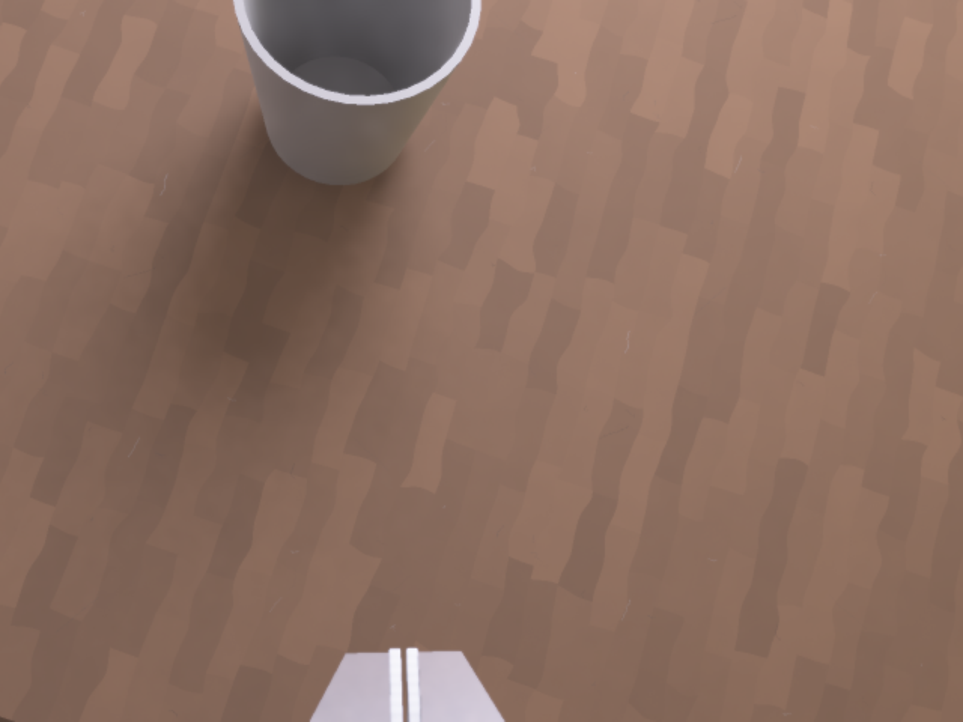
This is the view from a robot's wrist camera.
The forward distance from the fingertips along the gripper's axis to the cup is 0.384 m.
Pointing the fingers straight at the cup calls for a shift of 0.012 m to the left and 0.007 m up.
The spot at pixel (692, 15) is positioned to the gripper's right.
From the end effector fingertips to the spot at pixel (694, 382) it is 0.357 m.
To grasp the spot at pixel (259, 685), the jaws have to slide left.
